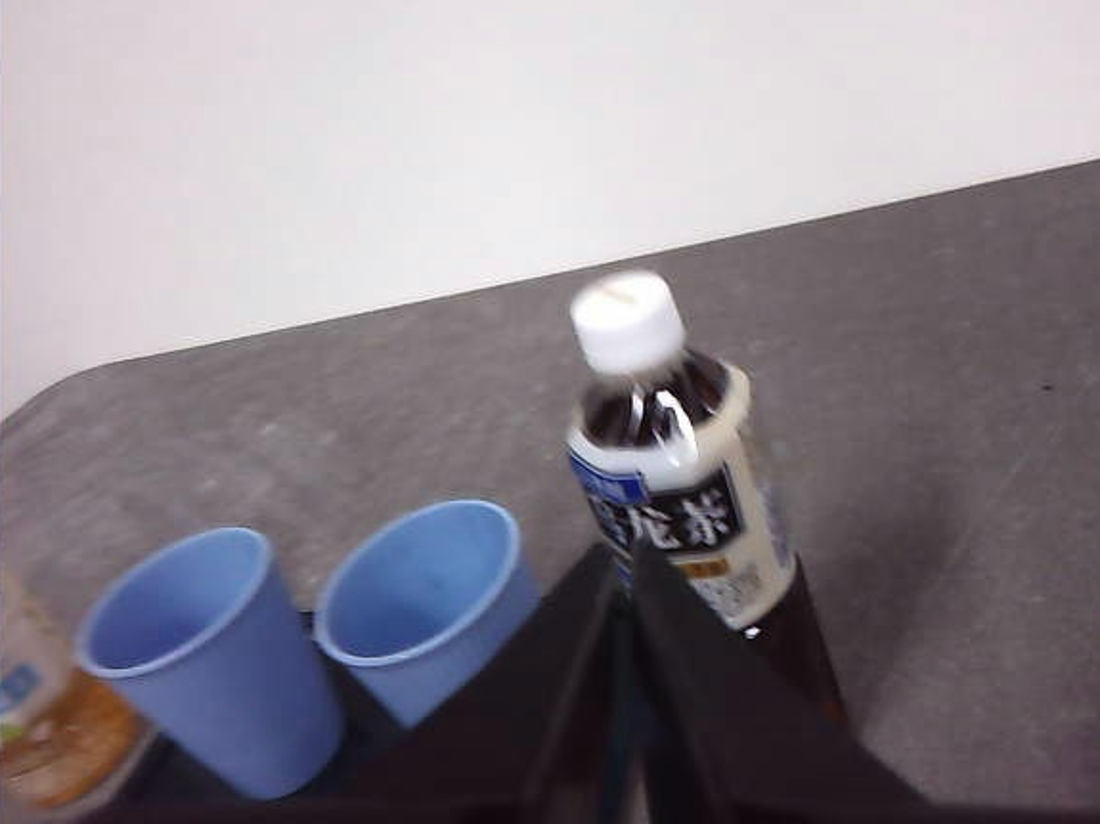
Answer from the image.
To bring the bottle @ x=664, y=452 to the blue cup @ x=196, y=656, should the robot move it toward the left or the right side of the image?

left

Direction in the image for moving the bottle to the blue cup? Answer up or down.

down

